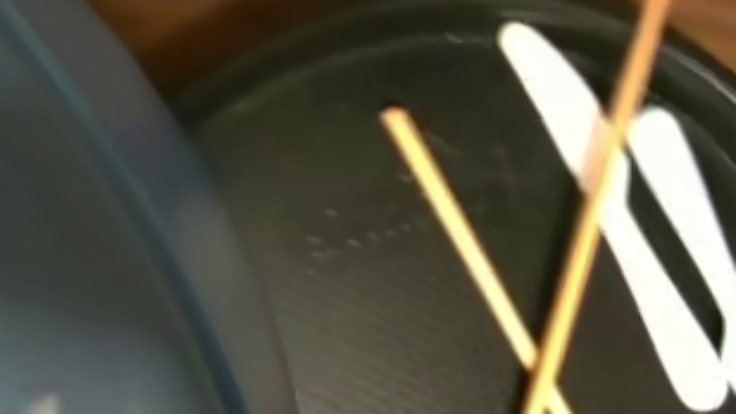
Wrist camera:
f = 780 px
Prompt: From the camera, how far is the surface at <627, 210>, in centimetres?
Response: 31.4 cm

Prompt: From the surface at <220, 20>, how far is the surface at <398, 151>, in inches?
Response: 3.1 in

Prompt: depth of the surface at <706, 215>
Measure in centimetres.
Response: 32.2 cm

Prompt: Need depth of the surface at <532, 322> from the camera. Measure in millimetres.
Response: 305 mm

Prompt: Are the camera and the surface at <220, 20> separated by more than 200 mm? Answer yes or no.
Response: yes

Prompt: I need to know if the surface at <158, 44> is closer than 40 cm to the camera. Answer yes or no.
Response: yes

